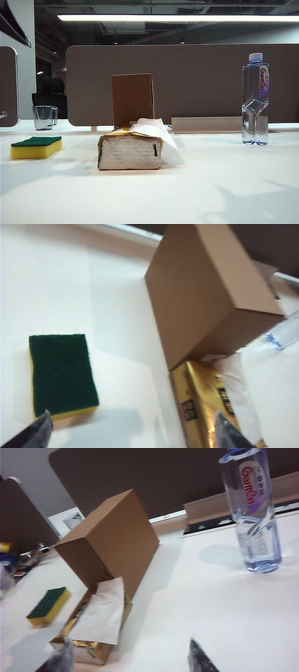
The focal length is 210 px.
Q: closer one? pixel (2, 260) / the tissue pack at (210, 406)
Reply in plain English.
A: Comparing pixel (2, 260) and the tissue pack at (210, 406), the smaller distance from the camera belongs to the tissue pack at (210, 406).
Q: Tell me whether pixel (36, 240) is closer to the camera than pixel (229, 385). True or false?
A: False.
Q: In terms of depth, which comes first from the camera: pixel (248, 428) or pixel (156, 232)? Reply in plain English.
A: Of pixel (248, 428) and pixel (156, 232), the lower depth value goes to pixel (248, 428).
Q: closer one? pixel (247, 275) / pixel (38, 376)
Reply in plain English.
A: Between pixel (38, 376) and pixel (247, 275), the nearer to the camera turns out to be pixel (38, 376).
